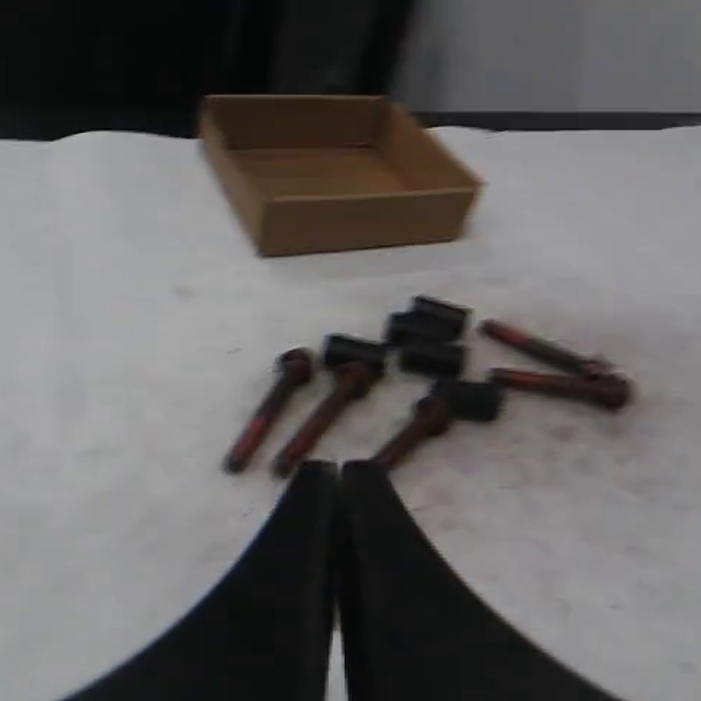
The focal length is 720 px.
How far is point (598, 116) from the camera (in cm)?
73.2
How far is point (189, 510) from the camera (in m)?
0.278
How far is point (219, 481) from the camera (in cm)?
29.1
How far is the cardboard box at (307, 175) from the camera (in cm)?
48.8
